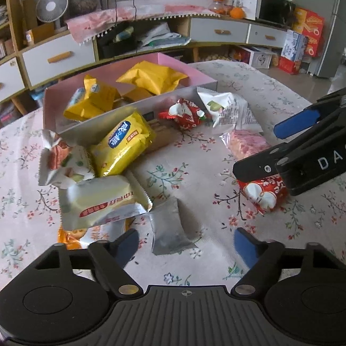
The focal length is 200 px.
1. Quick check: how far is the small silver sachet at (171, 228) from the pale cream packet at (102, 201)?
around 7 cm
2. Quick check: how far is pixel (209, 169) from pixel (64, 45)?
around 96 cm
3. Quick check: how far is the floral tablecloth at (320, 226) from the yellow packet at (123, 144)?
around 23 cm
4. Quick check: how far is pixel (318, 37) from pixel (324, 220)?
around 180 cm
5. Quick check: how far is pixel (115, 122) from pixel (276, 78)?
around 149 cm
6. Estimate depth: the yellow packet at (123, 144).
around 20 cm
